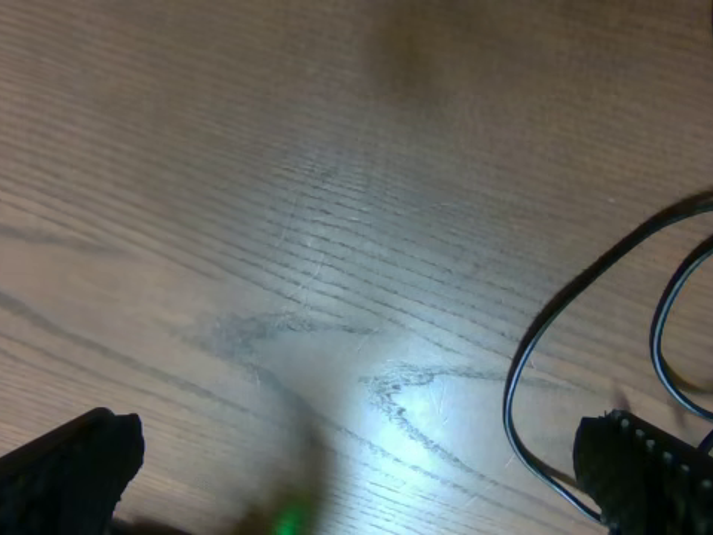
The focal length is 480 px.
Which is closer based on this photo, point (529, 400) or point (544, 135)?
point (544, 135)

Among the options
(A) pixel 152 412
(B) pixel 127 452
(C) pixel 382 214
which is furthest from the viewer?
(A) pixel 152 412

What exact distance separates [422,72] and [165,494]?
305 mm

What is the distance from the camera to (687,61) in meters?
0.198

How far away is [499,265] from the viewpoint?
23.8 cm

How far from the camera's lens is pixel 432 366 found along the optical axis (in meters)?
0.261

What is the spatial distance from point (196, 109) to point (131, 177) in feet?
0.173

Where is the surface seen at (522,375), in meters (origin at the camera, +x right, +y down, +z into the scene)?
(0.088, 0.057, 0.254)

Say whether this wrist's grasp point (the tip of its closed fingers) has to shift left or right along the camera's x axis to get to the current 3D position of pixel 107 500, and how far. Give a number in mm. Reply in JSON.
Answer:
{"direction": "left", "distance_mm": 43}

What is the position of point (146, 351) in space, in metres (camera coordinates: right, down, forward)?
(-0.125, 0.050, 0.287)

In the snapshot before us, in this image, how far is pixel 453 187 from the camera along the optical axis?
0.229 metres

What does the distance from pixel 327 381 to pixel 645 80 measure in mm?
213

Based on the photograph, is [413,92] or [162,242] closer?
[413,92]

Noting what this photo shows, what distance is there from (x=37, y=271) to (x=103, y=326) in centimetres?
4.9

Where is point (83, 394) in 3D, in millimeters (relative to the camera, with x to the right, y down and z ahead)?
(-172, 80, 304)

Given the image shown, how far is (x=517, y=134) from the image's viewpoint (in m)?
0.217

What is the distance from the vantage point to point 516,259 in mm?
235

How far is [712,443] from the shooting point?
0.809ft

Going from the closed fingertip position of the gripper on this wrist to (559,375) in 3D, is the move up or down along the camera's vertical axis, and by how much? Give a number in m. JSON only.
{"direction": "down", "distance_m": 0.023}

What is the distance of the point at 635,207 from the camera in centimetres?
21.9

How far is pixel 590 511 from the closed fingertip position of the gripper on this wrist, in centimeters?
4.4

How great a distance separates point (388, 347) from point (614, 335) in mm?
115

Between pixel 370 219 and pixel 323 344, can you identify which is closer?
pixel 370 219

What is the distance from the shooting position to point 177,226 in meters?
0.258

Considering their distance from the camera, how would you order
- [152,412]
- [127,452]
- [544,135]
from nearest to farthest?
[127,452]
[544,135]
[152,412]

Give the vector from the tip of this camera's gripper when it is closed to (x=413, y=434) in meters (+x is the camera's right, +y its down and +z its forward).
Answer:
(0.033, 0.062, 0.181)

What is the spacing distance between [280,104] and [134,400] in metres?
0.202
